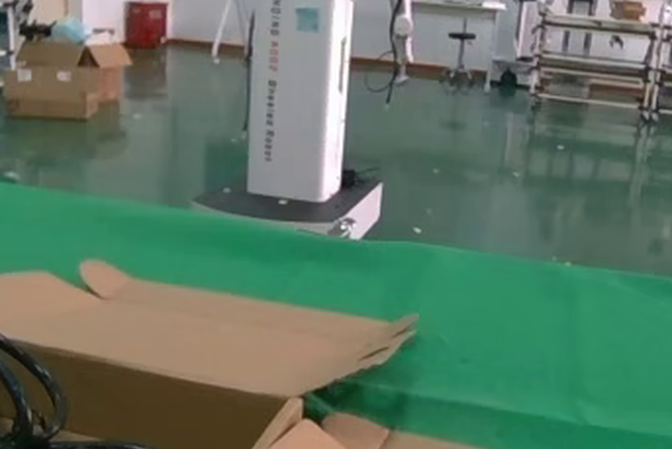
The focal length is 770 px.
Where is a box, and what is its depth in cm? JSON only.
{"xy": [63, 81], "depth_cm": 473.4}
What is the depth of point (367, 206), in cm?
284.6
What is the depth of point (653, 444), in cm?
50.5
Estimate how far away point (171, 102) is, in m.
5.288
